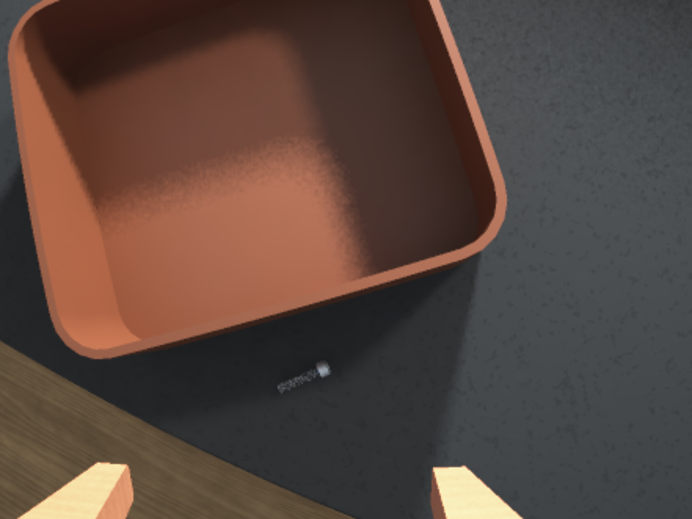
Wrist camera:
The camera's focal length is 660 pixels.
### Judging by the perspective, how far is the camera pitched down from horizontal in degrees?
84

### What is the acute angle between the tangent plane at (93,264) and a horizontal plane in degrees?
90

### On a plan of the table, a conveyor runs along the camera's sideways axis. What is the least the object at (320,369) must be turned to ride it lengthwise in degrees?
26

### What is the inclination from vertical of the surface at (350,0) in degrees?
90

